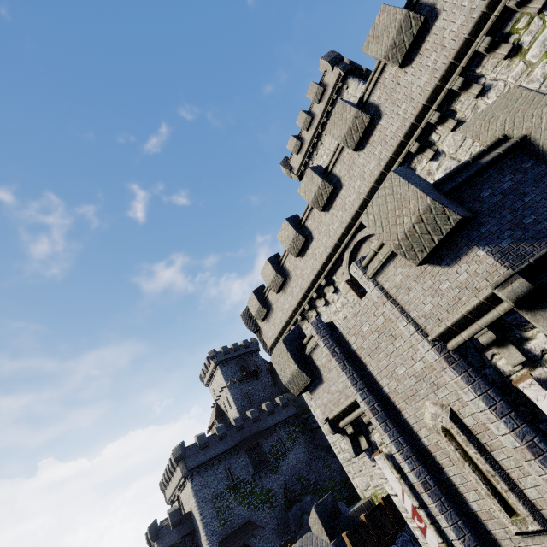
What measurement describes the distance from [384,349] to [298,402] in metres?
49.1

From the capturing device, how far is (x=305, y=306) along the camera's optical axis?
15.3m

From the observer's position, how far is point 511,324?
5.62 m

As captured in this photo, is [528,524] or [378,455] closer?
[528,524]

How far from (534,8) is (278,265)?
1330 centimetres

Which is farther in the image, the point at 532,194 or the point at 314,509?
the point at 314,509

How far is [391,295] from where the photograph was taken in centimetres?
716

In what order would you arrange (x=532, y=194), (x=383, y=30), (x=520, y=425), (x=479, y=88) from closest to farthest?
(x=520, y=425) < (x=532, y=194) < (x=479, y=88) < (x=383, y=30)

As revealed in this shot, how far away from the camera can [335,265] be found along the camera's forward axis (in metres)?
13.6

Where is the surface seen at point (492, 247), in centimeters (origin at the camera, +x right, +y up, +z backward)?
(441, 52, -551)

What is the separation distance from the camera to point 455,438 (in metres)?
6.65

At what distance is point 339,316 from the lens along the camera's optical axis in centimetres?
1380

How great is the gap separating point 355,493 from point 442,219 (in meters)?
49.4

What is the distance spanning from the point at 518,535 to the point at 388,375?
388 centimetres

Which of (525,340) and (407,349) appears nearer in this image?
(525,340)

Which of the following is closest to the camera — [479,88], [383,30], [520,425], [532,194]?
[520,425]

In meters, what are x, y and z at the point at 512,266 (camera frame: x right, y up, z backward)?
(4.59, 0.14, -5.25)

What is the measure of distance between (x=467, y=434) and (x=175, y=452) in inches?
1653

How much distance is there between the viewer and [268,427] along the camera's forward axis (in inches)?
1758

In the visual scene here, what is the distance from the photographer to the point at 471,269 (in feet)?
18.7

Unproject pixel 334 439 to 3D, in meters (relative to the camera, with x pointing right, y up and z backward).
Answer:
(3.37, -9.17, -15.09)

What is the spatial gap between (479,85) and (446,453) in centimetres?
1038

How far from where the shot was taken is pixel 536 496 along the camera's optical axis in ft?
18.2
